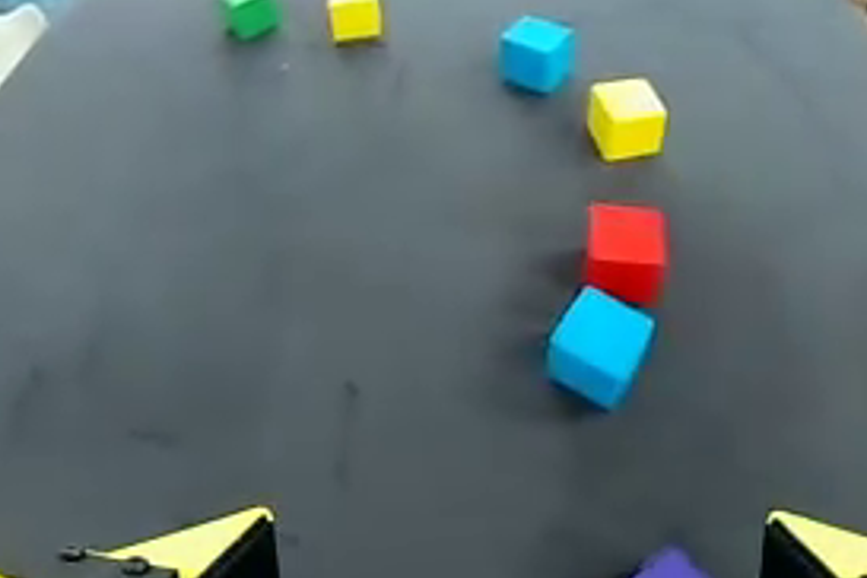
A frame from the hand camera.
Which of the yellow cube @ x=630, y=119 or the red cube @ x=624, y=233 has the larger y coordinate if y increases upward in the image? the yellow cube
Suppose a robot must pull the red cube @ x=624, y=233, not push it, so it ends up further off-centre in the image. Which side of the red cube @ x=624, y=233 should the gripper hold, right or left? right
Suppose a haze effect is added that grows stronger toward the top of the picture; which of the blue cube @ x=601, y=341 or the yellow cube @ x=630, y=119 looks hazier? the yellow cube
